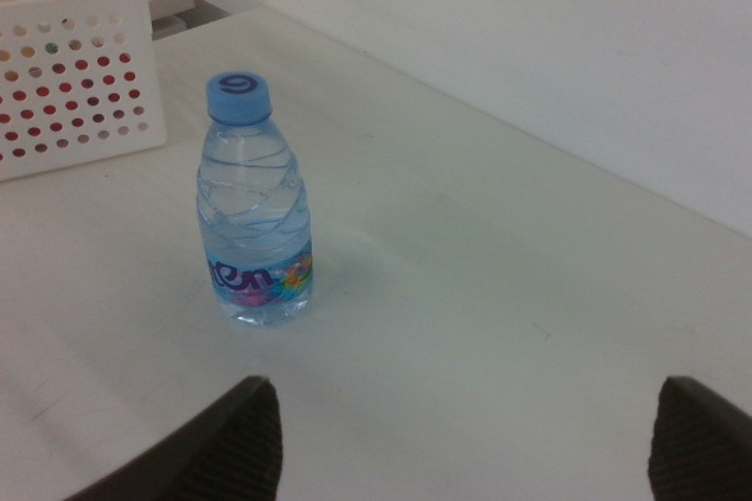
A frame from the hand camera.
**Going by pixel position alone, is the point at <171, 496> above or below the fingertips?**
The point at <171, 496> appears below the fingertips in the picture.

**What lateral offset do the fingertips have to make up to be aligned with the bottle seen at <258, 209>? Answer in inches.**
That's 4.3 inches to the left.

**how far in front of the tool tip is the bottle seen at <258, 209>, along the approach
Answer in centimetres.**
About 24.2 centimetres.

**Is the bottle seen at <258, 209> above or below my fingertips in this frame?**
The bottle seen at <258, 209> appears above the fingertips in the frame.

